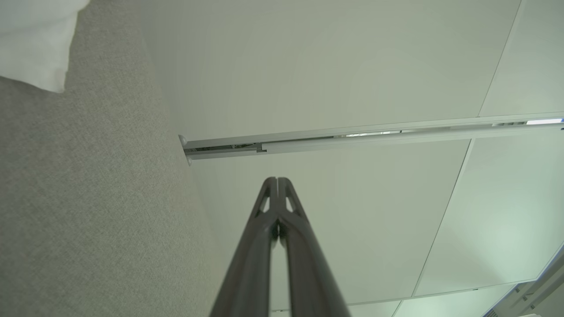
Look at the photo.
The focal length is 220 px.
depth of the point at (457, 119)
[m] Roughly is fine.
About 0.73 m.
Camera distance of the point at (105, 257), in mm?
About 179 mm.
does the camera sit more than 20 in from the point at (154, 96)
No.
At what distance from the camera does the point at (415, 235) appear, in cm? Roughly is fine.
About 97 cm.
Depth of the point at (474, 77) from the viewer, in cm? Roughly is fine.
About 66 cm.
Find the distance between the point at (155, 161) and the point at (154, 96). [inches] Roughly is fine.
About 4 in.
